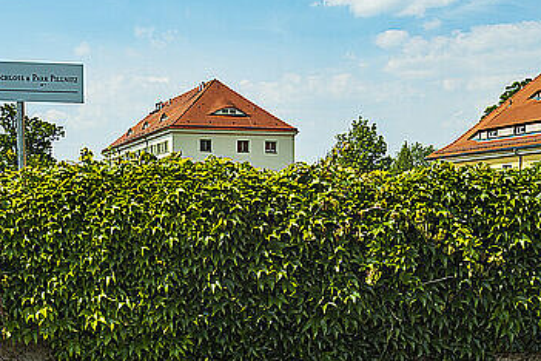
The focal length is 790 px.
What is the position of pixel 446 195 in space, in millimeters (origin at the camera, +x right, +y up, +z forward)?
(1540, -129, 6940)

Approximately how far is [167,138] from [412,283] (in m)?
65.7

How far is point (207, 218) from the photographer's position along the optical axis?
6489 millimetres

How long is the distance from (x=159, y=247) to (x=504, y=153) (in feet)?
181

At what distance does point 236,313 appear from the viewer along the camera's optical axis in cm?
653

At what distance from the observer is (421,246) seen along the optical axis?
6853mm

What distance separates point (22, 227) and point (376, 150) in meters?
67.3

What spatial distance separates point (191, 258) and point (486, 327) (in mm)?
2694

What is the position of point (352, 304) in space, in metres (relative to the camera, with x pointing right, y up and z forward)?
(0.68, -1.04, 6.59)

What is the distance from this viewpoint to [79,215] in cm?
637

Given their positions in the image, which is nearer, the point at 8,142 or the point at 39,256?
the point at 39,256

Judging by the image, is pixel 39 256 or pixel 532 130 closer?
pixel 39 256

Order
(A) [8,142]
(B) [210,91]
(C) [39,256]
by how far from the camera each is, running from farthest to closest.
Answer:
(B) [210,91], (A) [8,142], (C) [39,256]

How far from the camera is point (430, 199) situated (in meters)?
6.93

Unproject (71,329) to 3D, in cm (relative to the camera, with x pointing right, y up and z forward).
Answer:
(-158, -118, 621)

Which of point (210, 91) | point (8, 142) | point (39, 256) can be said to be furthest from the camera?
point (210, 91)

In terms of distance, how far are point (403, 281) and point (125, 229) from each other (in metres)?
2.37

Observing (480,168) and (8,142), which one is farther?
(8,142)

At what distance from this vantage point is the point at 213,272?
6426 millimetres

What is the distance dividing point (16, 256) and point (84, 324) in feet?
2.50

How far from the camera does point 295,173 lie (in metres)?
6.93

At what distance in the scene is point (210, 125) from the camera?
235 ft

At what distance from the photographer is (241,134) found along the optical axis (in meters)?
73.0
